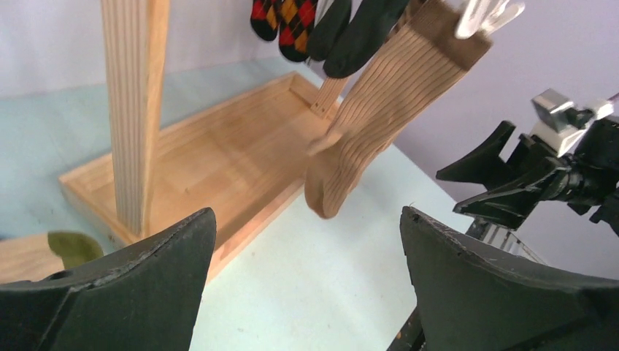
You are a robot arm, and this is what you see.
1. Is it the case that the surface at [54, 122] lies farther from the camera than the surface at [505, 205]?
Yes
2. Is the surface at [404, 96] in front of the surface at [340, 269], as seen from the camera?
Yes
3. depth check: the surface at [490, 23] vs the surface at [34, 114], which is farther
The surface at [34, 114], I'd say.
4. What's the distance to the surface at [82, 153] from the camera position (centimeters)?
50.6 centimeters.
